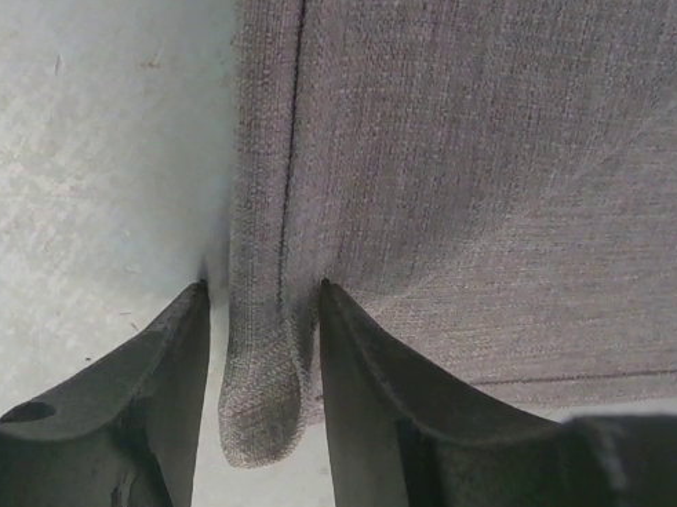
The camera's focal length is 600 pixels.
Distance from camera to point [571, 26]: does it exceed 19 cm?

no

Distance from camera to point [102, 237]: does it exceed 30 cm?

no

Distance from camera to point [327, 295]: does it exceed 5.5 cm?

yes

